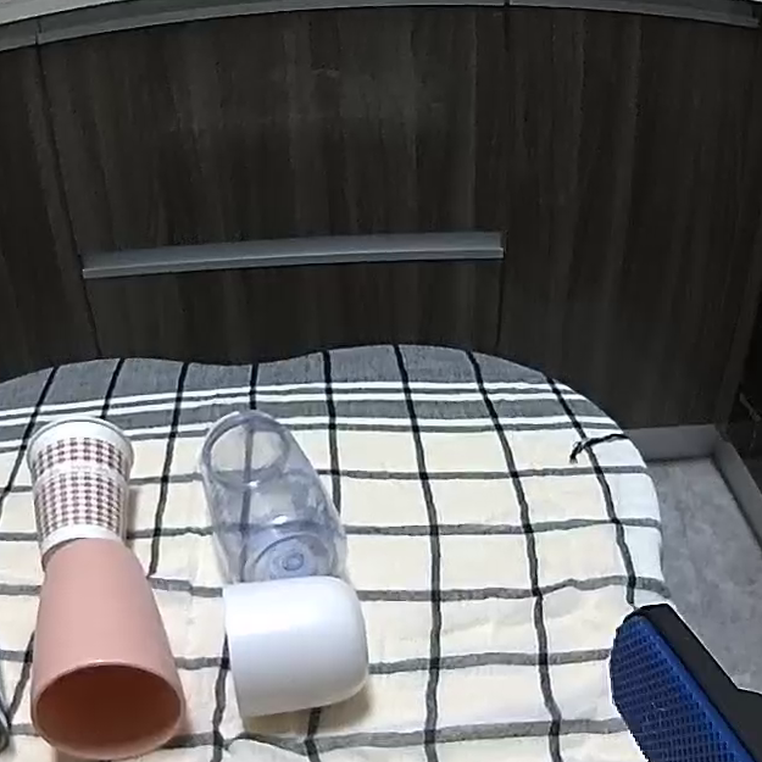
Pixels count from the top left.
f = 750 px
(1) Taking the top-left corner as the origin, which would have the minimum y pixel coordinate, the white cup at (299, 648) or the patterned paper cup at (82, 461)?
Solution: The patterned paper cup.
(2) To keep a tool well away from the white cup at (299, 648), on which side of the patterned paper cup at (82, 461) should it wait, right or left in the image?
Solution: Left.
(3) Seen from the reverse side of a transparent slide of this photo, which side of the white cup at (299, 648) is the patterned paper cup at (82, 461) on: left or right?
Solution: Right.
